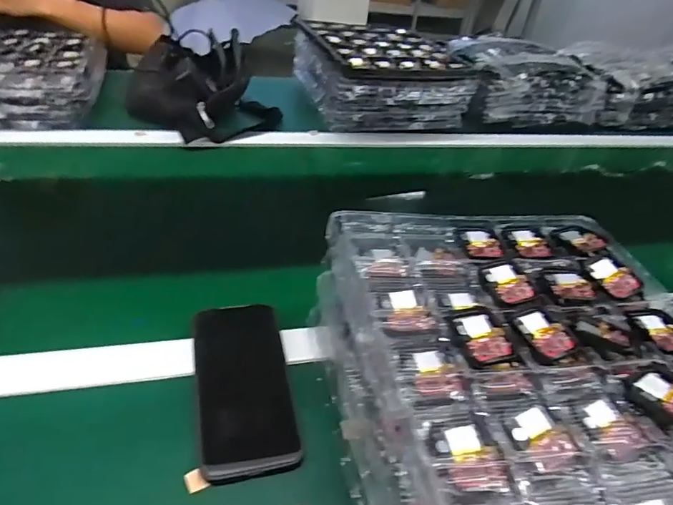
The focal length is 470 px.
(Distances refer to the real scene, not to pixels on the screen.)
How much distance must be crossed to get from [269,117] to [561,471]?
0.711m

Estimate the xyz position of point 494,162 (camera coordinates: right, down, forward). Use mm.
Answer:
(341, -194, 1011)

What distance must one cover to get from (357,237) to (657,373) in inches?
9.26

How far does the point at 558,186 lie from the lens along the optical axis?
105.8 centimetres

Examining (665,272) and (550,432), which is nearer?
(550,432)

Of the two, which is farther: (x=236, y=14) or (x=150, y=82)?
(x=236, y=14)

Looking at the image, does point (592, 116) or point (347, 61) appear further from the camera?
point (592, 116)

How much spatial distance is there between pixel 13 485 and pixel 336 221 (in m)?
0.300

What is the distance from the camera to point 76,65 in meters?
0.751

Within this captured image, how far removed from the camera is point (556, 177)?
1056mm

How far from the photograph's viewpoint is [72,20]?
92.9 centimetres

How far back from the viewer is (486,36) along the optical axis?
105.0 centimetres

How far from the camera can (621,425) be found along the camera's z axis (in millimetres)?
288

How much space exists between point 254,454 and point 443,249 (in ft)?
0.748

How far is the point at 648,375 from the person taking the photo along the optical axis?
12.25 inches

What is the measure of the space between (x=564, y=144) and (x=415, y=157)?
349 millimetres

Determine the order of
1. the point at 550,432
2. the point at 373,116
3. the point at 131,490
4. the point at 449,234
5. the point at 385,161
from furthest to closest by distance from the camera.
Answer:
the point at 385,161
the point at 373,116
the point at 449,234
the point at 131,490
the point at 550,432

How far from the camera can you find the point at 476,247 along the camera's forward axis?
0.410m

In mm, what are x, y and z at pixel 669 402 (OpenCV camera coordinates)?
(207, 93, 290)

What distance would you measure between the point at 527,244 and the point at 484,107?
22.27 inches

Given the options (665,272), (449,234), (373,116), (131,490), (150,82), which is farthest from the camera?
(665,272)

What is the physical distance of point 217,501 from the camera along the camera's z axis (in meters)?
0.334

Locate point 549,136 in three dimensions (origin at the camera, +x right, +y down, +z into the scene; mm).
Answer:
(451, -246, 991)
